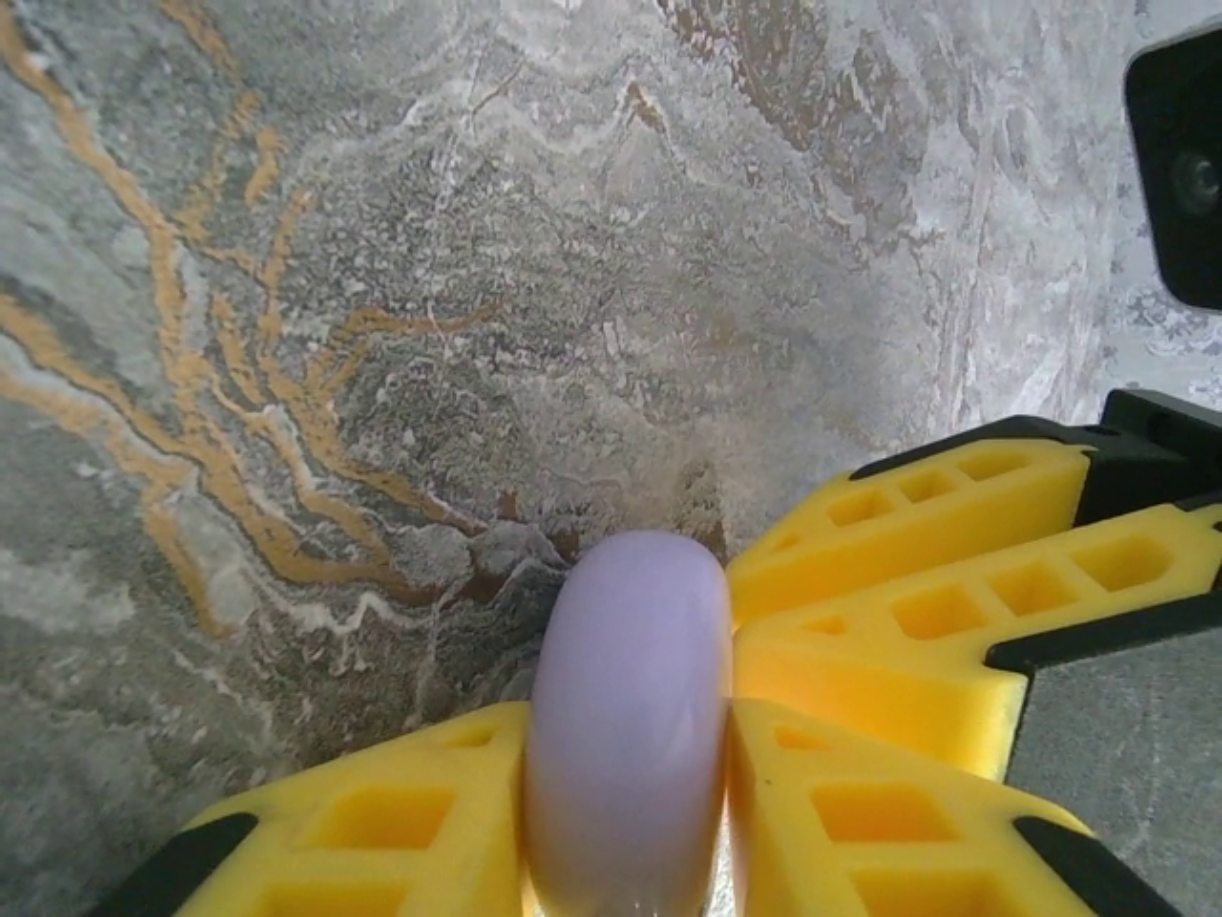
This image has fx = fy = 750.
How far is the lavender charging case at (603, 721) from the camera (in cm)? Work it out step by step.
Actual span ≈ 2.1 cm
Opposite edges: (530, 715), (724, 732)
Span in pixels = sqrt((724 - 530)^2 + (732 - 715)^2) = 195 px
Depth = focal length * actual span / span in pixels = 750 * 2.1 / 195 = 8.1 cm
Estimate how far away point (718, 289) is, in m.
0.128
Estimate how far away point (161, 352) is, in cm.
6.3
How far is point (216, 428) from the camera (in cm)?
6.7
